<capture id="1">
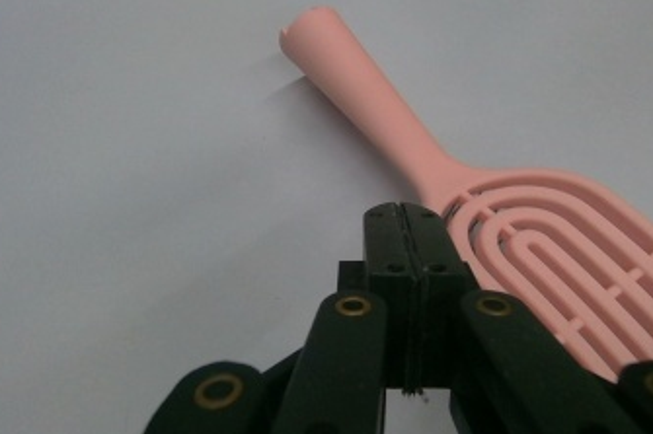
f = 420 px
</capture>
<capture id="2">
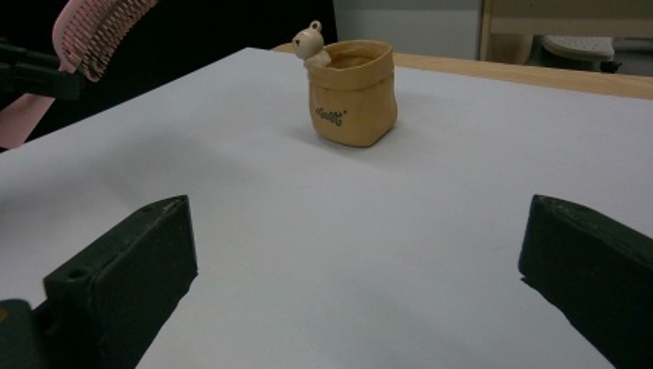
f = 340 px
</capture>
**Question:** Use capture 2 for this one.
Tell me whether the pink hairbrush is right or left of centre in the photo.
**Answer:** Left.

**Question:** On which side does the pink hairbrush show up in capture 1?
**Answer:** Right.

